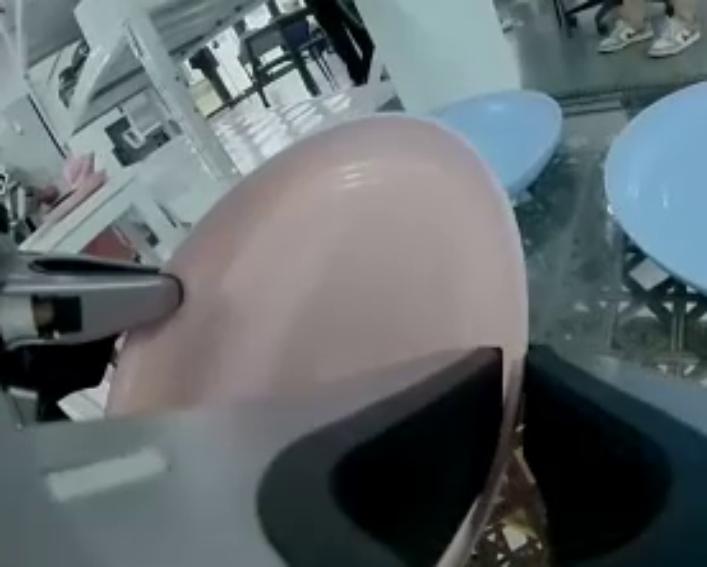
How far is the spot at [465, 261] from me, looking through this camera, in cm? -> 15.1 cm.
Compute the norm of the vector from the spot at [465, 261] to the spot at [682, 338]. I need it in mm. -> 132 mm.
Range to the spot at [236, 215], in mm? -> 249 mm.
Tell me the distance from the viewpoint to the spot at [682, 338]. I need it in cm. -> 15.9 cm.
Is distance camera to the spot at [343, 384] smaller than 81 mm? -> No.
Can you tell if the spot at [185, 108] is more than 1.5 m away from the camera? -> No.
